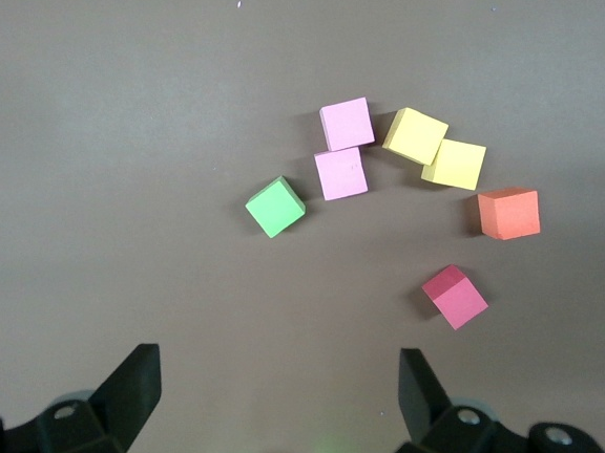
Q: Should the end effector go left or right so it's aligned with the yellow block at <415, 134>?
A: right
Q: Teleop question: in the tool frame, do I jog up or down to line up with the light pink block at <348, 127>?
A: up
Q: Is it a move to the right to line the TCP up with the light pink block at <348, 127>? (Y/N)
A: Y
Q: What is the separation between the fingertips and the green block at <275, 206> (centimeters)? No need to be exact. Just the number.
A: 41
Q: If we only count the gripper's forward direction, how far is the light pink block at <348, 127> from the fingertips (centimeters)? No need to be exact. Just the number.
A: 40
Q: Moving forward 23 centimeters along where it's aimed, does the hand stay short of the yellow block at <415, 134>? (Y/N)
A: Y
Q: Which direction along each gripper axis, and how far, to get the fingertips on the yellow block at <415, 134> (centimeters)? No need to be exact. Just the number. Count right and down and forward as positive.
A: (16, -14, 40)
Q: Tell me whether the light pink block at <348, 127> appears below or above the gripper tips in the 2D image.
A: above
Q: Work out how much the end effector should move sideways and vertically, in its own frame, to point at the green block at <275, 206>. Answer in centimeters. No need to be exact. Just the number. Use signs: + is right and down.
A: (-3, -4)
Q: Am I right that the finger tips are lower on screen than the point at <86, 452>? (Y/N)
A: N
